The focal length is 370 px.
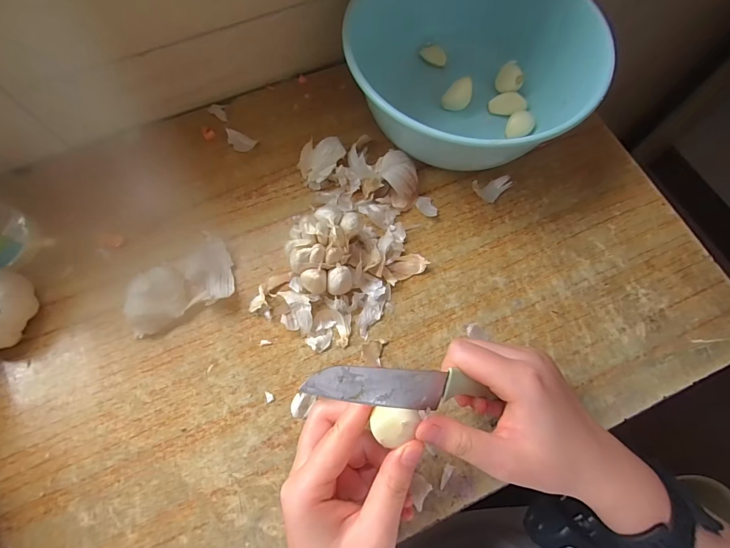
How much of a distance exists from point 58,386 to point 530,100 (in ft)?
1.45

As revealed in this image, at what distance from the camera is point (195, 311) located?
11.17 inches

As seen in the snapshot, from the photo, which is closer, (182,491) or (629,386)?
(182,491)

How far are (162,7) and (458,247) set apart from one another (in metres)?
0.30

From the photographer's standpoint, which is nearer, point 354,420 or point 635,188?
point 354,420

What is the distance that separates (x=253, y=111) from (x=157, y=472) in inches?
11.80

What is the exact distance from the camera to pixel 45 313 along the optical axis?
280mm

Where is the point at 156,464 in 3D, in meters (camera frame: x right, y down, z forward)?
(-0.141, 0.129, 0.249)

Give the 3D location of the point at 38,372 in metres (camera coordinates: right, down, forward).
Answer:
(-0.236, 0.071, 0.267)

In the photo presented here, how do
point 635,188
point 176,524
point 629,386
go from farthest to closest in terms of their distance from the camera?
point 635,188 → point 629,386 → point 176,524

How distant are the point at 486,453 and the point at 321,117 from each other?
0.982 feet

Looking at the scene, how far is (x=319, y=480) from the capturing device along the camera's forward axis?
0.19m

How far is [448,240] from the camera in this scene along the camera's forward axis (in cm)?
30.7

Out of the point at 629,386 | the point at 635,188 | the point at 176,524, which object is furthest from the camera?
the point at 635,188

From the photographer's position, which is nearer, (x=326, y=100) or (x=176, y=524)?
(x=176, y=524)

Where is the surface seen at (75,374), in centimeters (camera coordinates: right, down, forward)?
(-21.0, 7.3, 26.7)

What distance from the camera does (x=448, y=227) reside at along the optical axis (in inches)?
12.20

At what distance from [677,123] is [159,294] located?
3.440 ft

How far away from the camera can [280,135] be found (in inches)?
13.12

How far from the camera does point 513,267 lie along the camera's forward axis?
0.30 metres

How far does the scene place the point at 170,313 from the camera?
10.75 inches

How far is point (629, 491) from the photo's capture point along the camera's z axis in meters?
0.21

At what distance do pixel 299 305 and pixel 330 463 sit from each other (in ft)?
0.39
